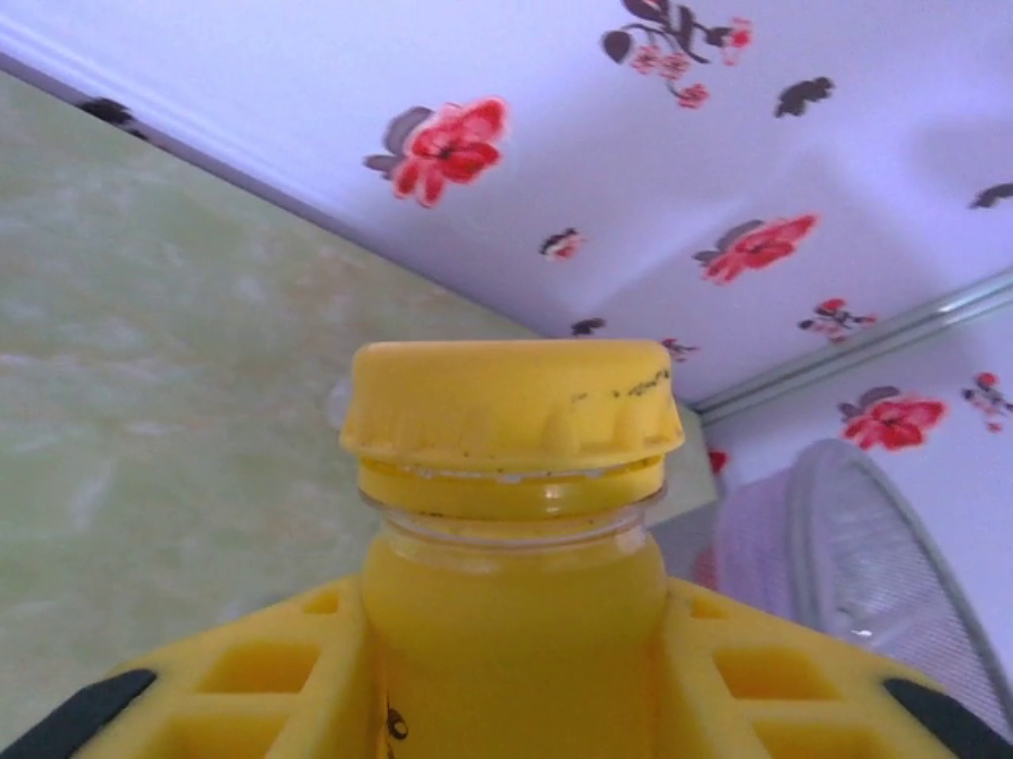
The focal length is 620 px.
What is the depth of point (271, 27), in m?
0.387
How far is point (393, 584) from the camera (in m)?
0.073
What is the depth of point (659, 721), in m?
0.071
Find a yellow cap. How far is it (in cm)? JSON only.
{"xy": [508, 402], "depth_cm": 6.4}
